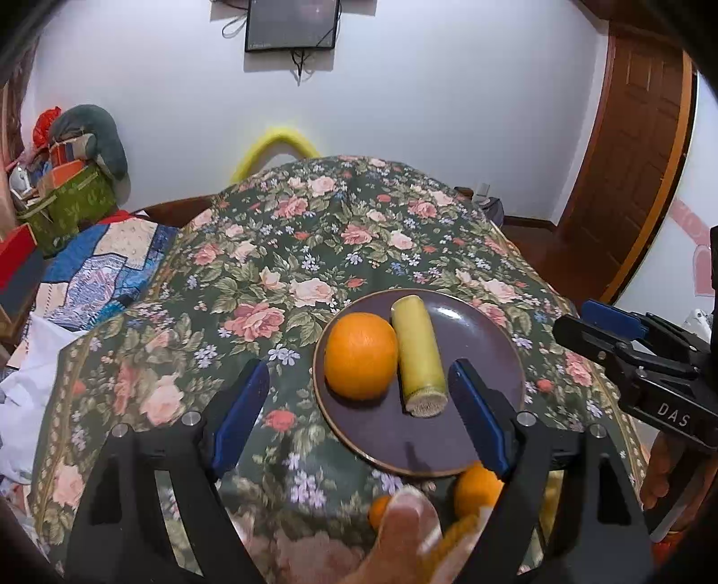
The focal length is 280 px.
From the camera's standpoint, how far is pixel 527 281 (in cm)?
39.0

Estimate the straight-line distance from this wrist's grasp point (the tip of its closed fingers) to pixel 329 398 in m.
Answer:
0.091

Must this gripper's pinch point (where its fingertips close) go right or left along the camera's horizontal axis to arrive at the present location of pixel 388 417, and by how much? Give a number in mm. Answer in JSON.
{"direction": "right", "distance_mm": 24}

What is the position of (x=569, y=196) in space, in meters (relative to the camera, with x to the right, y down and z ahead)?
(1.688, -0.745, 1.655)

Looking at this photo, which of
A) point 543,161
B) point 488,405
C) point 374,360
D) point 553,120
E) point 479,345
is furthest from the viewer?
point 543,161

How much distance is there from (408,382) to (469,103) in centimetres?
158.8

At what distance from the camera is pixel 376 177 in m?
0.551

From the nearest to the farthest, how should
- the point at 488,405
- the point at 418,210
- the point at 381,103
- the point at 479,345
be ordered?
the point at 488,405, the point at 479,345, the point at 418,210, the point at 381,103

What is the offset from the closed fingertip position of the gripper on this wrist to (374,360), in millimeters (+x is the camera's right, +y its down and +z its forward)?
(11, 15, 61)

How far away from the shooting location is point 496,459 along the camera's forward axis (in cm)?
6.2

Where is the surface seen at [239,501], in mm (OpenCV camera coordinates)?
(-83, 145, 135)

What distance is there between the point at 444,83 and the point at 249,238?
53.44 inches

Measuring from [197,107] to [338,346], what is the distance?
1.387m

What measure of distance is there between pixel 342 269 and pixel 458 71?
56.04 inches

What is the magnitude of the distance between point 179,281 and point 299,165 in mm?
344

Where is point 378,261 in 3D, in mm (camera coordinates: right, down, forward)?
(26, -38, 378)

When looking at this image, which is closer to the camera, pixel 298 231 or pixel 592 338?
pixel 592 338

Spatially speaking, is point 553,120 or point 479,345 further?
point 553,120

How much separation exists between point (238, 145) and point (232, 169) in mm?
130

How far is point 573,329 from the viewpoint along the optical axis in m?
0.122

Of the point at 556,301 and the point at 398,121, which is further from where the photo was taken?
the point at 398,121

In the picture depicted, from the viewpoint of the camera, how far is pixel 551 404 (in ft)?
0.704

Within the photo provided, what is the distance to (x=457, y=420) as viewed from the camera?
0.674ft

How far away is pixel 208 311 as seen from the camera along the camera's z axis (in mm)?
253

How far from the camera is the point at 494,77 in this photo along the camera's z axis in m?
1.073

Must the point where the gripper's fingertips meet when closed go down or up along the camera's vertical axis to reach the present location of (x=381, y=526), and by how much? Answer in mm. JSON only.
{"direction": "down", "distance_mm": 104}

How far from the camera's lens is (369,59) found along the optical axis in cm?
96.7
